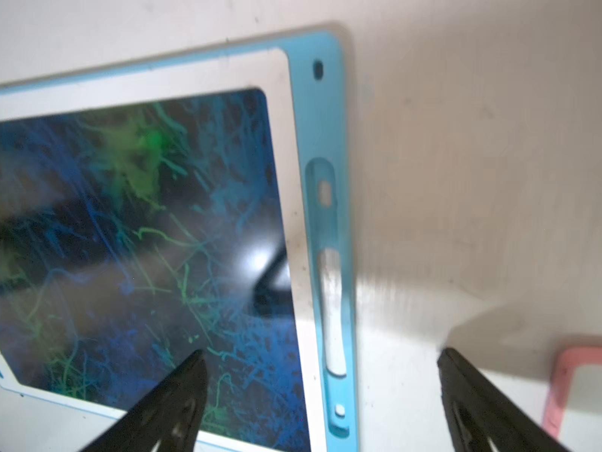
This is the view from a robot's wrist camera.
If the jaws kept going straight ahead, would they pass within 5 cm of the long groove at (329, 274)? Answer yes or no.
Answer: Yes
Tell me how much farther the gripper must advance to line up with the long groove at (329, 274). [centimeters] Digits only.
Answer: 1.6
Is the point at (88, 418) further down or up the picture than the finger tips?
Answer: Down
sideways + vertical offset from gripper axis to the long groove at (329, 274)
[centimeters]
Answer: right: 0.4, then up: 2.8
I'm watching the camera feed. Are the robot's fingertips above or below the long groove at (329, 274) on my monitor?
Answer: Below
